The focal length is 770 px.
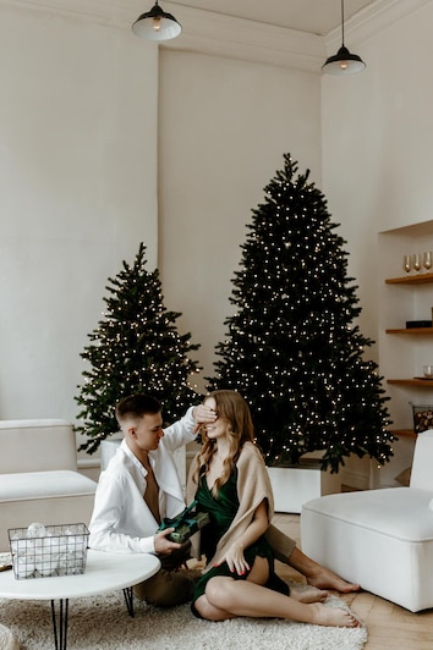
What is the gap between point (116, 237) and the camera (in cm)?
655

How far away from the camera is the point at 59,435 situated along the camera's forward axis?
486 cm

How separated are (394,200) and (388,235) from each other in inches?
13.9

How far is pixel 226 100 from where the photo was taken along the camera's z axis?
715cm

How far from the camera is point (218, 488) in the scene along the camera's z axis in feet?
11.3

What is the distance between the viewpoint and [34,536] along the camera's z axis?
2895mm

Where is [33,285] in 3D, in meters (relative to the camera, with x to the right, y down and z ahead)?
(-1.50, -0.33, 6.28)

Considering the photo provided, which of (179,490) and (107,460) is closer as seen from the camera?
(179,490)

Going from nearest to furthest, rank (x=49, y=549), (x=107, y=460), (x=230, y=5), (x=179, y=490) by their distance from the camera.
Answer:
(x=49, y=549)
(x=179, y=490)
(x=107, y=460)
(x=230, y=5)

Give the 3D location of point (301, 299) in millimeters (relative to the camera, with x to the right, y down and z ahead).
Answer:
(635, -187, 5712)

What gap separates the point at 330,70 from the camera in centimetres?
547

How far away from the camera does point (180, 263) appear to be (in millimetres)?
6886

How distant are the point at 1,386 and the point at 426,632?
13.2 ft

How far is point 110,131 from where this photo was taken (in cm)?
658

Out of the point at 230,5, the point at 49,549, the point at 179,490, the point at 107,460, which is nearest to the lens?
the point at 49,549

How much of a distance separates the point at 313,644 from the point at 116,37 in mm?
5361

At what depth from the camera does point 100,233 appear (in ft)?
21.4

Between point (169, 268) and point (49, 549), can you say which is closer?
point (49, 549)

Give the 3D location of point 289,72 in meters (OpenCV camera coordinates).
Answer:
(0.71, -2.46, 7.43)

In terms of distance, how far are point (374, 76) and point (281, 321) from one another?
2.62 metres

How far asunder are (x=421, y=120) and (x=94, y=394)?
3426mm

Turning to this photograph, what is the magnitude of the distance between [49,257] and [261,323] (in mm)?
1897
